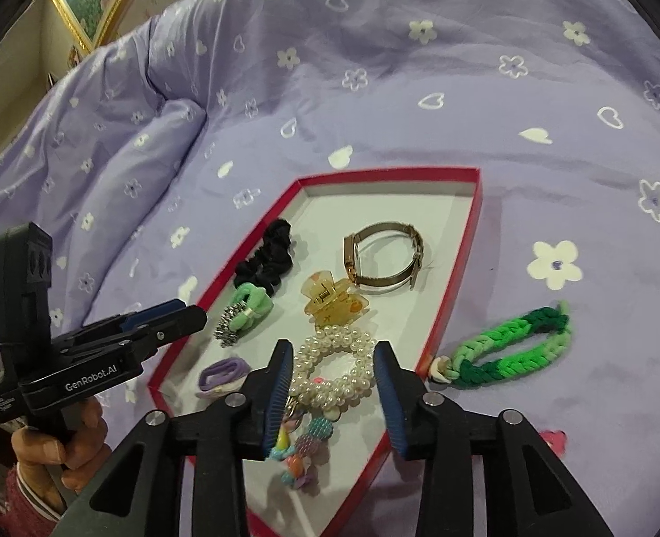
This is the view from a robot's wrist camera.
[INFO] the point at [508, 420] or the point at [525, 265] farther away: The point at [525, 265].
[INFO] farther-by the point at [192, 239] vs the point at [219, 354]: 6.1 inches.
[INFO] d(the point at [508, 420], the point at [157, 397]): 10.5 inches.
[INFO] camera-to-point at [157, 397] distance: 7.8 inches.
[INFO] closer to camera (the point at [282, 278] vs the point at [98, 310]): The point at [282, 278].
